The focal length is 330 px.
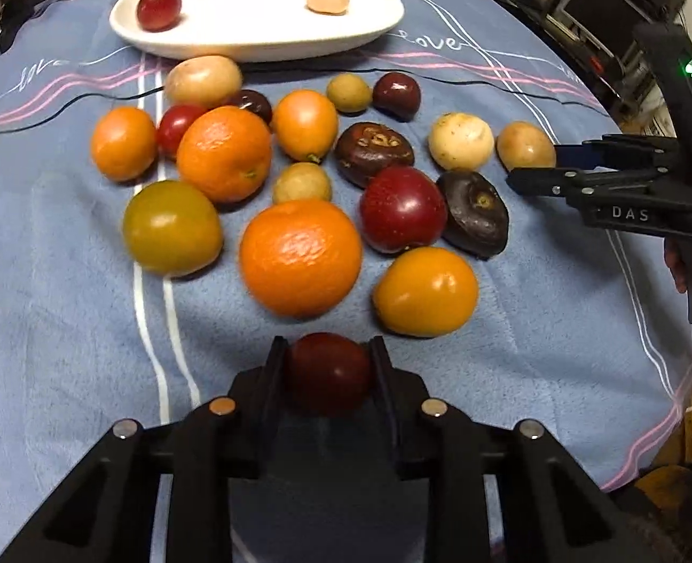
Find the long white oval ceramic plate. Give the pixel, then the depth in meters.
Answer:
[262, 43], 0.144 meters

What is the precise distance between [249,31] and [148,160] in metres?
0.150

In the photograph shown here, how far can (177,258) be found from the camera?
0.108 meters

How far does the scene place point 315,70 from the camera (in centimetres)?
19.3

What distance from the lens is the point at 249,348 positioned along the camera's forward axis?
0.122 m

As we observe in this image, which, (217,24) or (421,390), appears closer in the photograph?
(421,390)

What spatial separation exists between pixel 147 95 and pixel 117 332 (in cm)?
15.5

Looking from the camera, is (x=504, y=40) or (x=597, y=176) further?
(x=504, y=40)

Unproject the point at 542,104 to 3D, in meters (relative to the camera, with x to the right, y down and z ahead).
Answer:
(0.195, -0.166, 0.243)

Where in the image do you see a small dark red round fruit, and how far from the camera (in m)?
(328, 372), 0.102 m

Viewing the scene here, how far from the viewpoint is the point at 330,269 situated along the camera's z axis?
0.110m

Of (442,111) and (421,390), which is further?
(442,111)

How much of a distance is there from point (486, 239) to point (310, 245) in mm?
90

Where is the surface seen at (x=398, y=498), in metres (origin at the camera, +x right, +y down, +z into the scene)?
(0.022, 0.087, 0.109)

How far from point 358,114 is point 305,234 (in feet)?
0.392

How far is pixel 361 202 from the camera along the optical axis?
0.139 meters

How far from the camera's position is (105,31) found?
174 millimetres

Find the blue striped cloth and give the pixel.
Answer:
(33, 307)

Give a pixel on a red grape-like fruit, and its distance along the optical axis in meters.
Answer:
(158, 8), 0.154 meters

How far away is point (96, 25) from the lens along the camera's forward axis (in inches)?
6.85

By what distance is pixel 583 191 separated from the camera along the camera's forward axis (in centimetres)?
13.0
